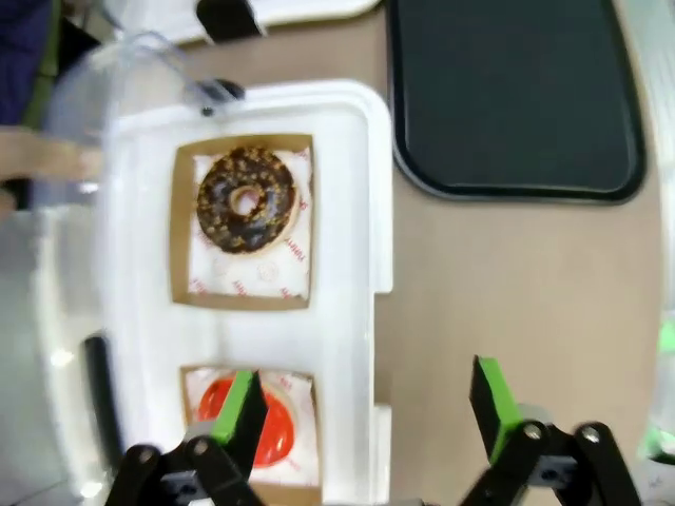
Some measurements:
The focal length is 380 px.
Which one is farther, camera-wise: pixel <390, 300> or pixel <99, 353>? Answer in a sentence. Pixel <390, 300> is more distant.
When you look at this picture and think about how far things are from the camera, which would you say is nearer, pixel <139, 167> or pixel <582, 438>? Answer in a sentence. Pixel <582, 438> is nearer the lens.
Camera distance of pixel <243, 459>? Tell me briefly. 105 millimetres.
I need the actual distance from pixel <139, 167> to pixel <642, 411>, not the on-screen one. Tell me briefly. About 606 millimetres, straight-line.
From the camera, how far is pixel <418, 132>? Tell me briefly. Roughly 324 millimetres.
